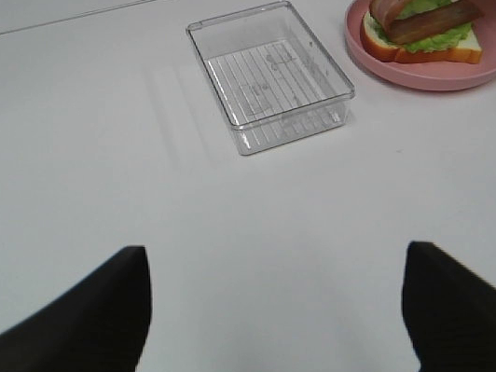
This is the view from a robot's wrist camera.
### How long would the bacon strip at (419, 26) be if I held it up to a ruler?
11.8 cm

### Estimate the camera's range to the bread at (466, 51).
54.0 cm

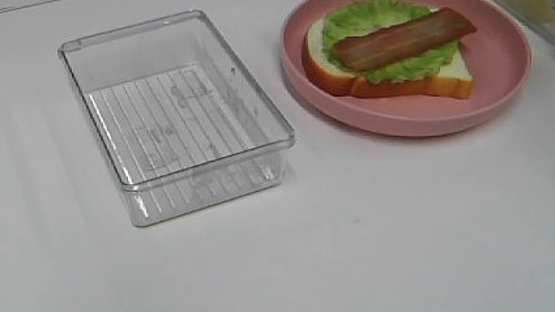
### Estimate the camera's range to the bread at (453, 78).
53.9 cm

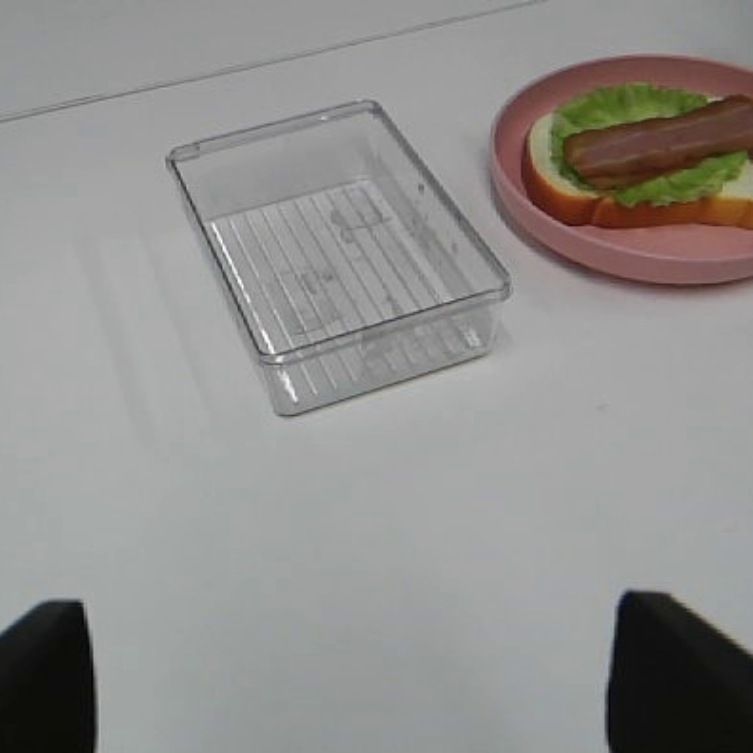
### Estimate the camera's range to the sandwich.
54.9 cm

